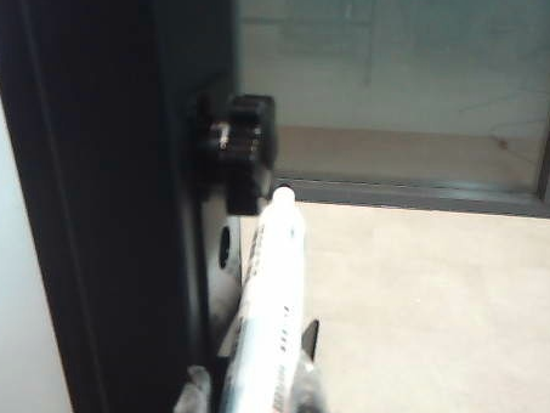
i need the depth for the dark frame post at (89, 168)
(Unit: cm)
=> 8.9 centimeters.
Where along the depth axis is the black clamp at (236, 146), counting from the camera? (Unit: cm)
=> 9.1 centimeters.
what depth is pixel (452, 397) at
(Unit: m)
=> 1.160 meters.
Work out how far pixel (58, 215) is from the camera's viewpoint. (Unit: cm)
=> 9.6 centimeters.
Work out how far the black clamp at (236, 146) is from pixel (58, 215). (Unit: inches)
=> 1.3 inches.
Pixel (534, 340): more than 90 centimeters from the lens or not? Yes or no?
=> Yes.
